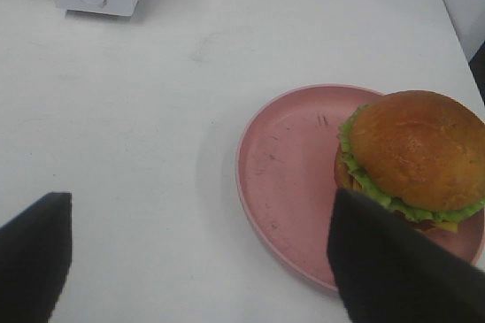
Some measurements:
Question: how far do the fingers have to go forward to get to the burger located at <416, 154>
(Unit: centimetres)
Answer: 18.1

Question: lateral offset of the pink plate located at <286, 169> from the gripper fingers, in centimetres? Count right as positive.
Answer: 8.4

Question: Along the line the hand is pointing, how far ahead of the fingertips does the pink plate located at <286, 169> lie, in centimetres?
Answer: 25.9

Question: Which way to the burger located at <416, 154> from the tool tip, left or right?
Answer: right

